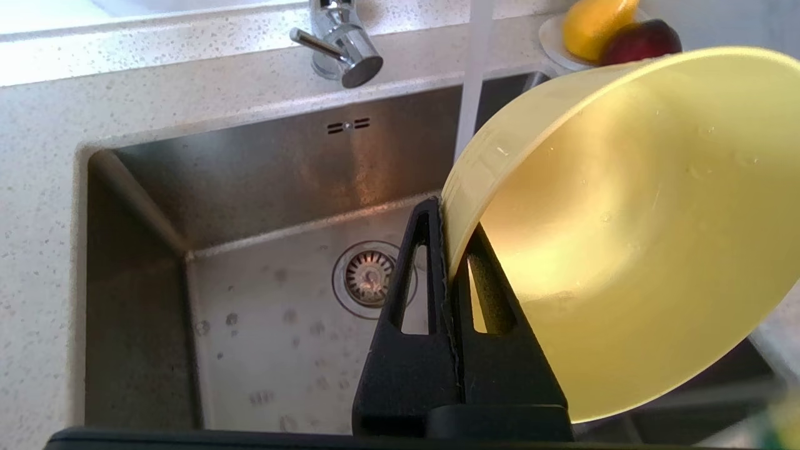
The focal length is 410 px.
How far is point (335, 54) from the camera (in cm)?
33.4
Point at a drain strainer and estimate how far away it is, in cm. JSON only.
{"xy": [365, 264], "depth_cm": 54.5}
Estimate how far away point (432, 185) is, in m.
0.588
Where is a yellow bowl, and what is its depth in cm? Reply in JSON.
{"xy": [615, 275], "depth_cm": 18.2}
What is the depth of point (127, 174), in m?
0.393
